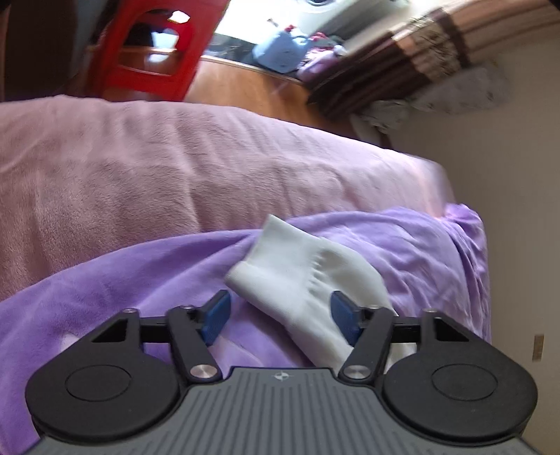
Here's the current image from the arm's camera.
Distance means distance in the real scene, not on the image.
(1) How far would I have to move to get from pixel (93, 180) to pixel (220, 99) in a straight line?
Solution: Roughly 88.1 cm in a straight line.
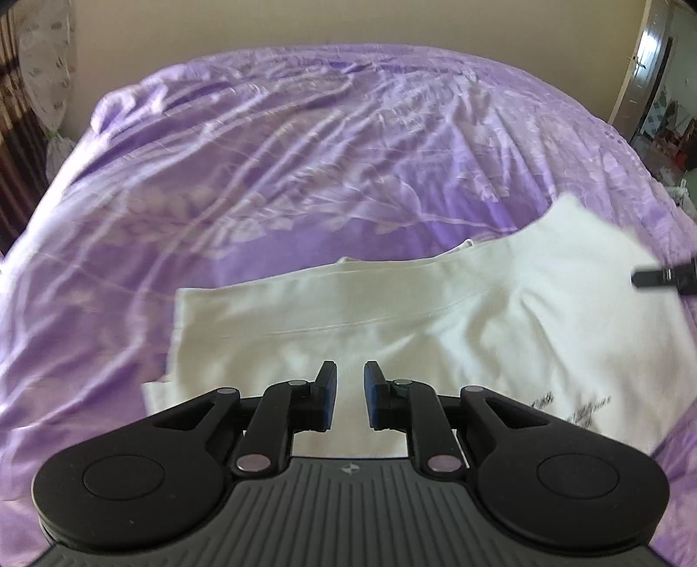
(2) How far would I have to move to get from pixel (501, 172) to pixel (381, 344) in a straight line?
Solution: Roughly 35.9 cm in a straight line.
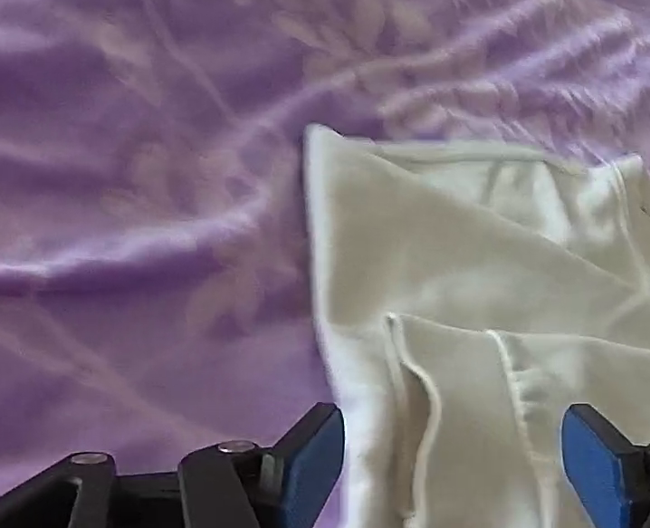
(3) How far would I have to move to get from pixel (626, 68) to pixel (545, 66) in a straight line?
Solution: Roughly 11.8 cm in a straight line.
